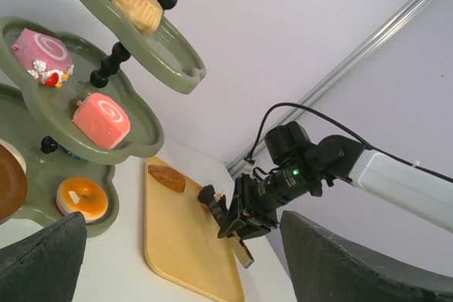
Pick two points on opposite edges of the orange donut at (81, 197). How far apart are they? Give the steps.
True size ~ 6.9 cm
Edges: (57, 189), (107, 207)
Size in pixels = sqrt((107 - 57)**2 + (207 - 189)**2) = 53 px
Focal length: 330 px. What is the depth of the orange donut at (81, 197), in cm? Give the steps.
Depth = focal length * true size / size in pixels = 330 * 6.9 / 53 = 43.0 cm
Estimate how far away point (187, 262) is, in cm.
56.7
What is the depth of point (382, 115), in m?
0.82
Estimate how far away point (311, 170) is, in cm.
52.9
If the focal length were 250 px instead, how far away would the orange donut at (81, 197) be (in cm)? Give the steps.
Depth = focal length * true size / size in pixels = 250 * 6.9 / 53 = 32.5 cm
